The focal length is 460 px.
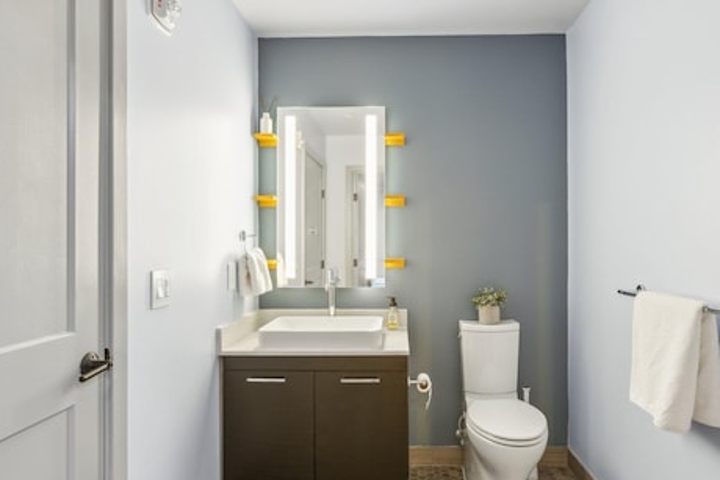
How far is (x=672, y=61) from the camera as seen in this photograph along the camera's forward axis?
155cm

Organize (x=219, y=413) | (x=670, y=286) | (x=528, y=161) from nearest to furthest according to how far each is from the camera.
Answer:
(x=670, y=286) → (x=219, y=413) → (x=528, y=161)

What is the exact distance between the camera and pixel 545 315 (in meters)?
2.58

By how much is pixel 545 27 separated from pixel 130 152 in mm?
2240

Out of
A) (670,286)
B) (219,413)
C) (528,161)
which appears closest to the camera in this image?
(670,286)

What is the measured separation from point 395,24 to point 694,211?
179cm

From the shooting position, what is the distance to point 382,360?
2.10 metres

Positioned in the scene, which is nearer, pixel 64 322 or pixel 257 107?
pixel 64 322

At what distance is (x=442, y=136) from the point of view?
8.67 feet

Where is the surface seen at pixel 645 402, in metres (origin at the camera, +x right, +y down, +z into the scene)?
(0.94, 0.54, 1.44)

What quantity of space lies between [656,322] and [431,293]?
131 cm

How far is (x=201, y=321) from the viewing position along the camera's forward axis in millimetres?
1972

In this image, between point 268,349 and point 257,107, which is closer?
point 268,349

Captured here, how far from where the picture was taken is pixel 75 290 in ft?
4.05

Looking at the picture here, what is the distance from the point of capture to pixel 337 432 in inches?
83.2

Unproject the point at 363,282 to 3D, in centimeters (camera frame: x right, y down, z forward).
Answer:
(3, 25, 266)

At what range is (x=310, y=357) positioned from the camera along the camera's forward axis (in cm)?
213

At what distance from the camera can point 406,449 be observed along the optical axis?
2070 millimetres

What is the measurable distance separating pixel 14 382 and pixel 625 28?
7.81ft

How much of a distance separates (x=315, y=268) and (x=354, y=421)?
0.92 meters

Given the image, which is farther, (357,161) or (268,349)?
(357,161)

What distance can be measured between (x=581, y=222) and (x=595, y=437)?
1.09 meters

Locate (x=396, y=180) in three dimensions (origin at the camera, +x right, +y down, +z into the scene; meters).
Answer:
(0.22, -0.34, 2.67)
